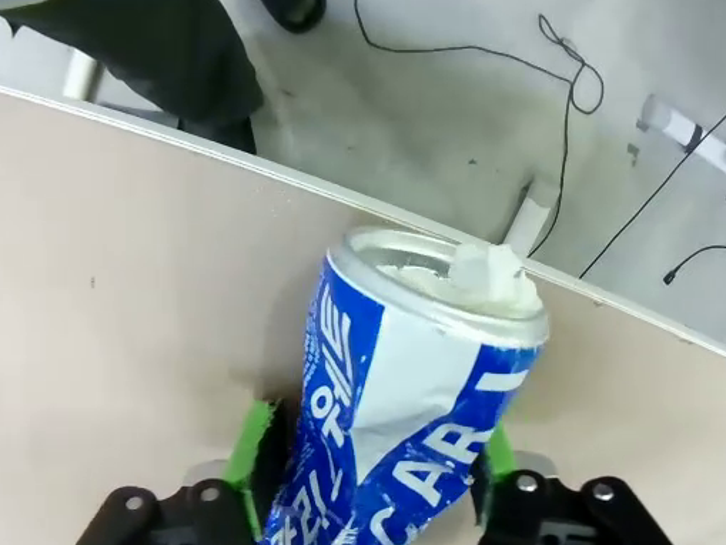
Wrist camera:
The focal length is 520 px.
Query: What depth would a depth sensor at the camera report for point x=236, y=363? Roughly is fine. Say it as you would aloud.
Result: Fifteen centimetres
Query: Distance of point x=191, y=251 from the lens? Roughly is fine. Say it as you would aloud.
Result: Fourteen centimetres
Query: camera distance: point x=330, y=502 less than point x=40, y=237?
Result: Yes
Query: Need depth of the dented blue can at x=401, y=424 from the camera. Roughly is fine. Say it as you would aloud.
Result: Ten centimetres
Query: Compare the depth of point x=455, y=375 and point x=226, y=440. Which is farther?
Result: Point x=226, y=440
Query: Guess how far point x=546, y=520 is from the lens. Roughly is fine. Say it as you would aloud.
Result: Nine centimetres
